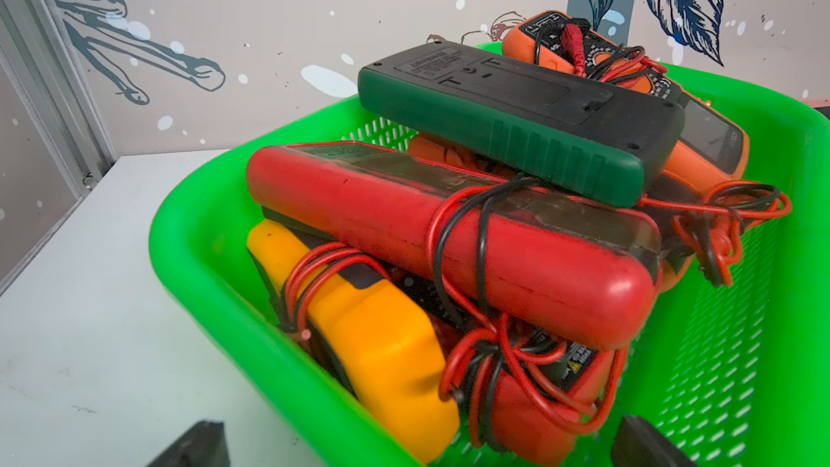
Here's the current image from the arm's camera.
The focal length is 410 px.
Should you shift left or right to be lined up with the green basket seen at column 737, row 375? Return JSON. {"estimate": "right"}
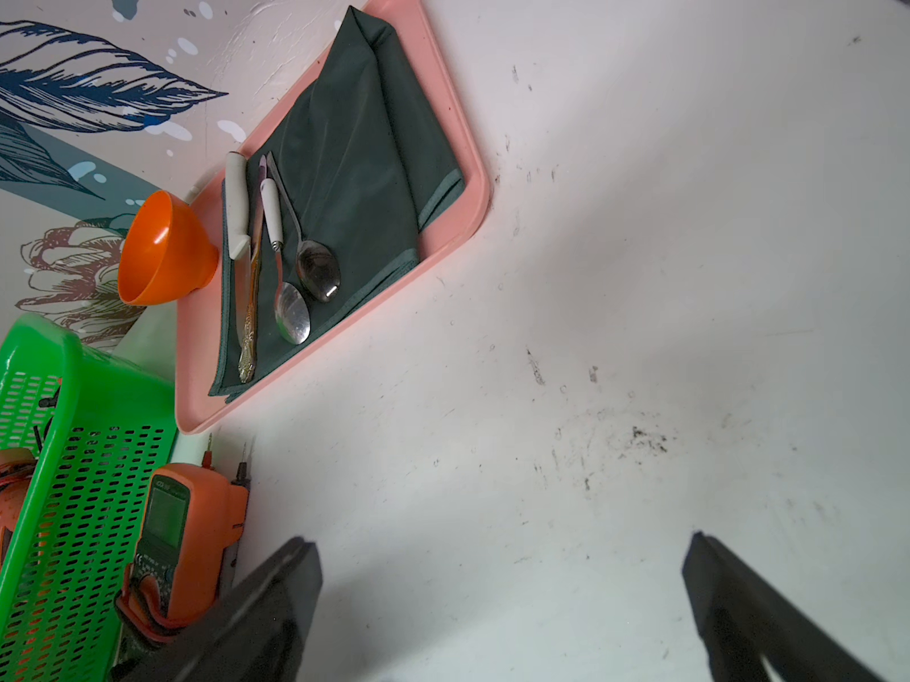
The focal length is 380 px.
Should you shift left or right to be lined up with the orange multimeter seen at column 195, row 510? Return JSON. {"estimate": "left"}
